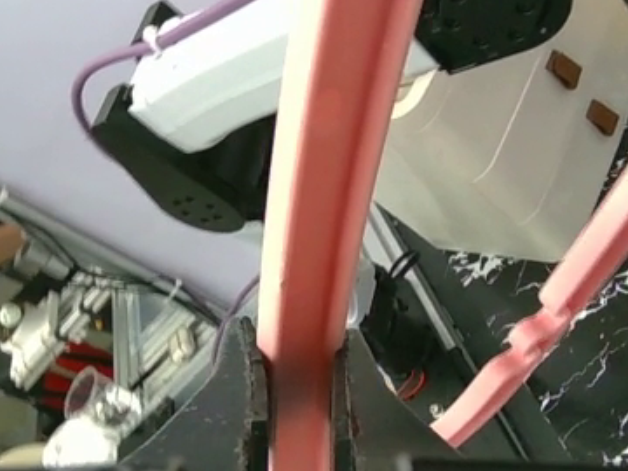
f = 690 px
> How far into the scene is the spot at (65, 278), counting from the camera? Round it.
93 cm
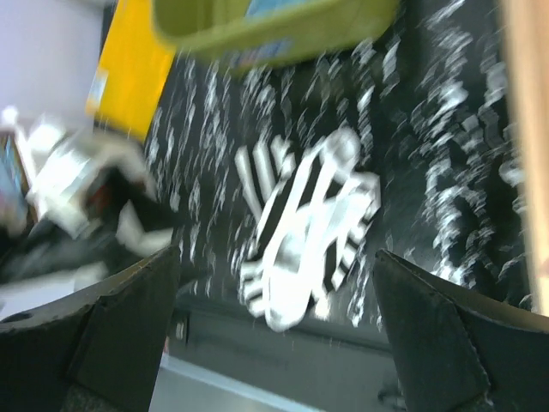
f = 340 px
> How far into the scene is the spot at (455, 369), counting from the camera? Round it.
8 cm
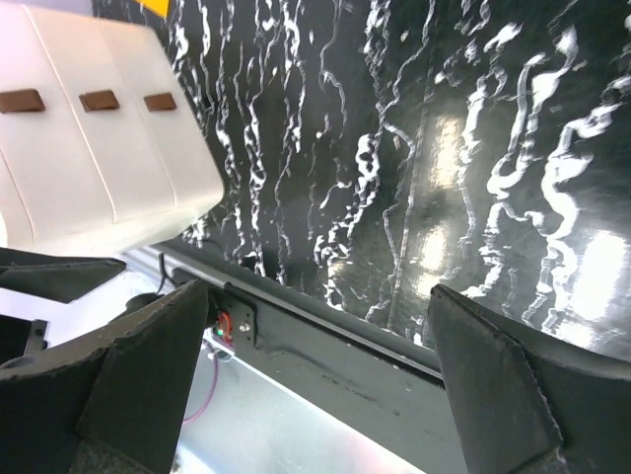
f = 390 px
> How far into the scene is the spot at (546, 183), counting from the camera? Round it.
29 cm
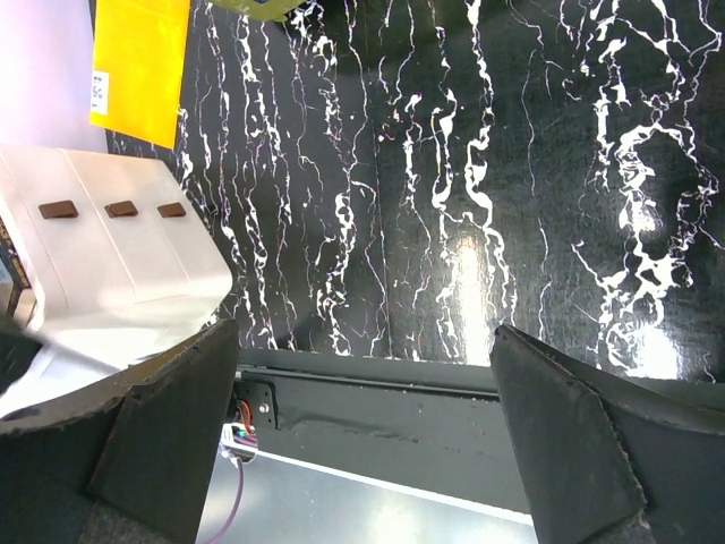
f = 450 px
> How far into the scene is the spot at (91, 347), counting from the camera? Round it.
57 cm
